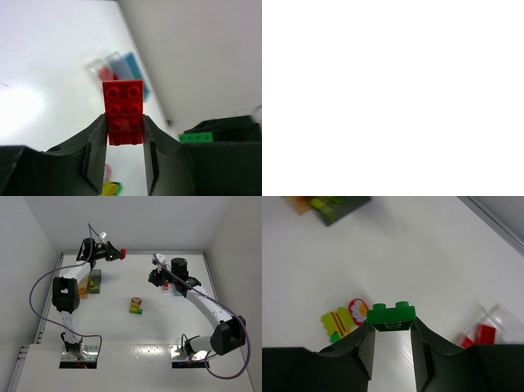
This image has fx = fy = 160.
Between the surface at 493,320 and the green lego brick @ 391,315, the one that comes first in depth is the green lego brick @ 391,315.
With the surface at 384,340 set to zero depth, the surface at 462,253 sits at 62 mm.
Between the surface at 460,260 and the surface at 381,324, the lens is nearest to the surface at 381,324.
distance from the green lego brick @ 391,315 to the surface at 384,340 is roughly 263 mm
